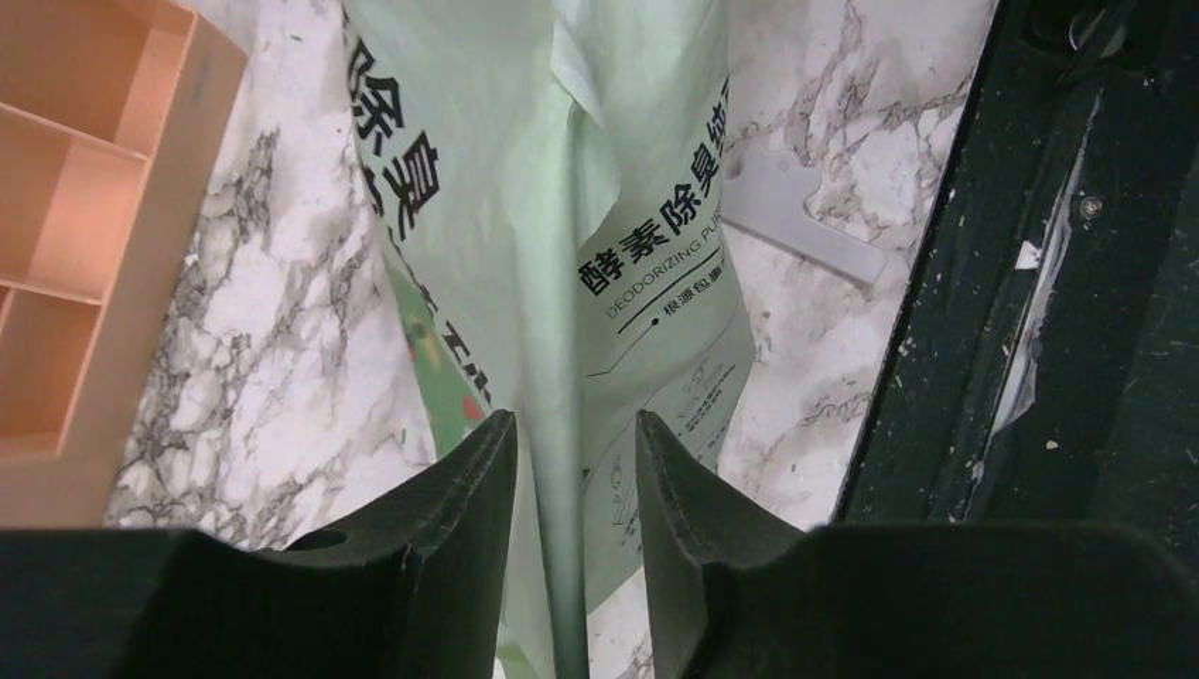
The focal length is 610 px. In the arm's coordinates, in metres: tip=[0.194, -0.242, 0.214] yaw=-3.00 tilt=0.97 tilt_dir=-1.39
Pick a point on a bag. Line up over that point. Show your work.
Bag: at (539, 106)
Spot straight below the gripper: (575, 424)
Gap right in the image ≈ -0.006 m
Gap up in the image ≈ 0.070 m
Image right, in the arm's axes = (cos(yaw), sin(yaw)) = (cos(-3.00), sin(-3.00)) = (-0.990, -0.141)
Image up, in the arm's axes = (-sin(yaw), cos(yaw)) = (0.141, -0.990)
Move = gap right × image right + gap up × image up = -0.006 × (-0.990, -0.141) + 0.070 × (0.141, -0.990) = (0.016, -0.068) m
Goal = tip + move = (0.194, -0.242) + (0.016, -0.068) = (0.210, -0.310) m
Length of the move = √(0.016² + (-0.068)²) = 0.070 m
Already lined up (within 0.02 m)? 0.070 ≥ 0.02, so no
